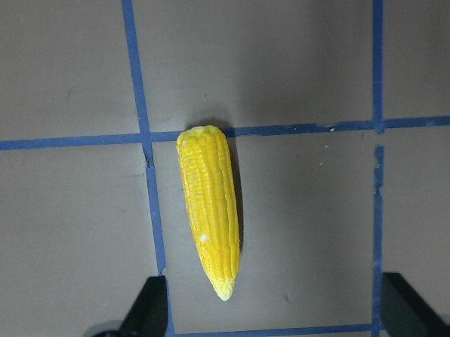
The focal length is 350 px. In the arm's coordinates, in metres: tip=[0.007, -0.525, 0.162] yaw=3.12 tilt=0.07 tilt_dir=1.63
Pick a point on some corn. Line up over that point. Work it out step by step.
Corn: at (209, 209)
Going straight down, the gripper lands at: (255, 174)
Error right in the picture: about -0.046 m
Error up in the picture: about -0.023 m
Picture right, in the arm's axes = (cos(yaw), sin(yaw)) = (cos(3.12), sin(3.12)) = (-1.000, 0.022)
Picture up, in the arm's axes = (-sin(yaw), cos(yaw)) = (-0.022, -1.000)
Move = error right * picture right + error up * picture up = -0.046 * (-1.000, 0.022) + (-0.023) * (-0.022, -1.000) = (0.047, 0.022) m
Goal = tip + move = (0.007, -0.525) + (0.047, 0.022) = (0.054, -0.503) m
Length of the move = sqrt(0.047^2 + 0.022^2) = 0.052 m
Lined up already (within 0.02 m)? 0.052 >= 0.02, so no
